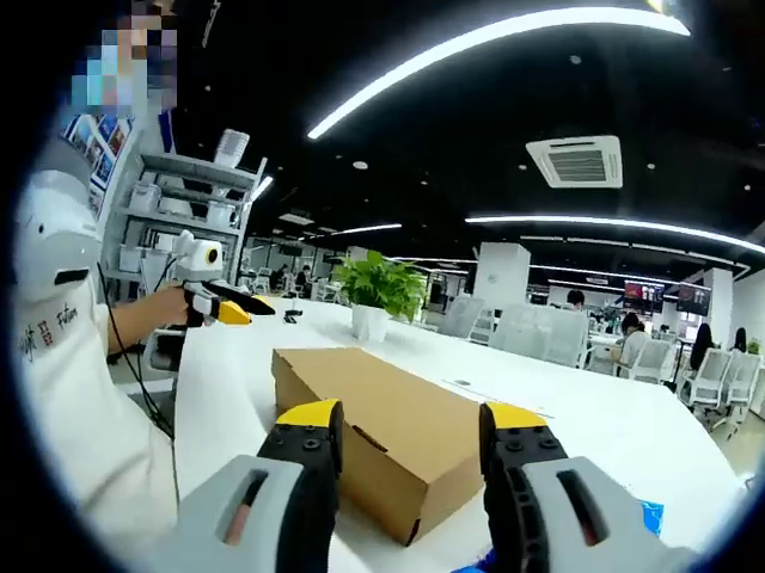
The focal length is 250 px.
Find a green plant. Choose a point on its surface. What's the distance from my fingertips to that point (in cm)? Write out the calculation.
Where the fingertips would meet: at (423, 393), depth: about 12.8 cm
Green plant: at (378, 283), depth: about 89.8 cm
Forward = object depth - fingertip depth = 89.8 - 12.8 = 77.0 cm
Right of the fingertips: about -9.8 cm
Down from the fingertips: about -8.0 cm
Distance = sqrt(forward^2 + right^2 + down^2) = sqrt(77.0^2 + (-9.8)^2 + (-8.0)^2) = 78.0 cm
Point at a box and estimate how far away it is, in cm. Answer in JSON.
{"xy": [410, 435], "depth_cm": 18.5}
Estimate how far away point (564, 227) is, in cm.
389.9
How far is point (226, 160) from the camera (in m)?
1.786
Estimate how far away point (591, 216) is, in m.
2.879
